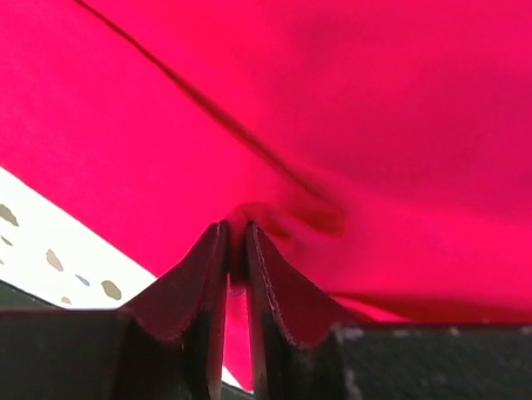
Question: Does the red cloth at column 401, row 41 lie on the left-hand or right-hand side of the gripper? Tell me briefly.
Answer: Right, that's it.

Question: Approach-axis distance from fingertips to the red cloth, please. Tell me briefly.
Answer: Approximately 3.4 cm.

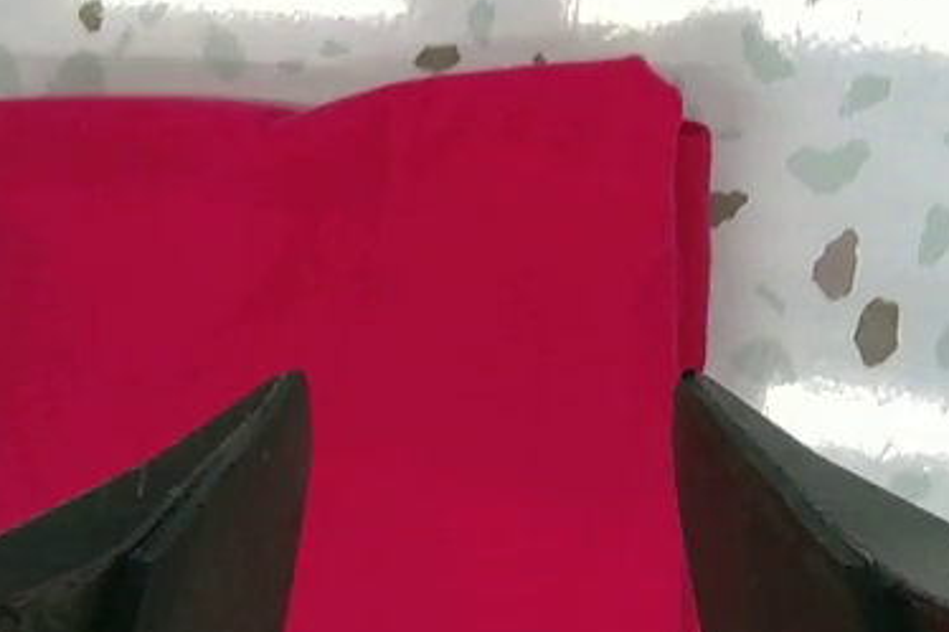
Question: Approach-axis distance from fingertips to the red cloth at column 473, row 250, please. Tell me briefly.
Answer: Approximately 10.6 cm.

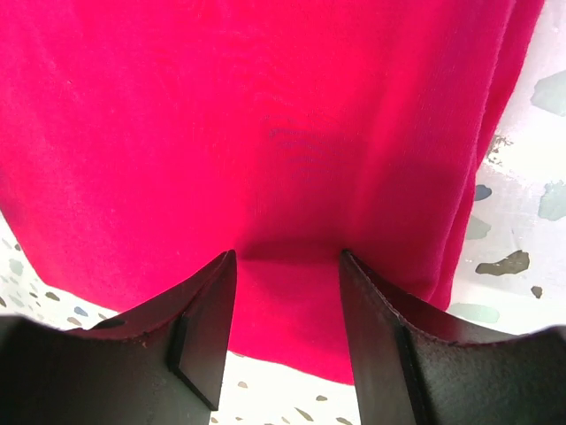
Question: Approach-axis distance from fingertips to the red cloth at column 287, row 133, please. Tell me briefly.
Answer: Approximately 1.7 cm.

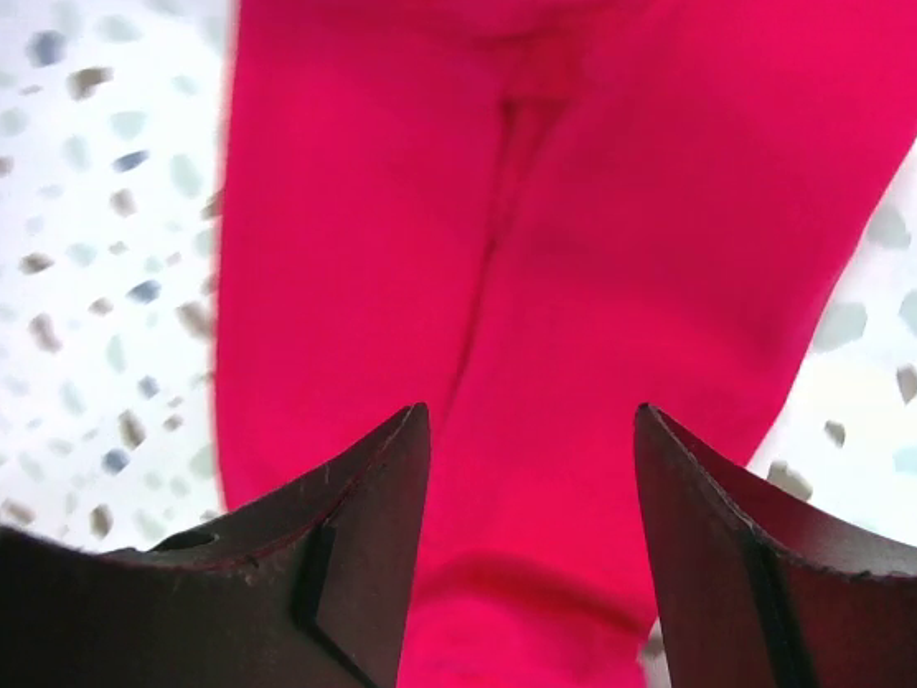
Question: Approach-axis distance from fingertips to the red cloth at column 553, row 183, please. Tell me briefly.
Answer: Approximately 9.9 cm.

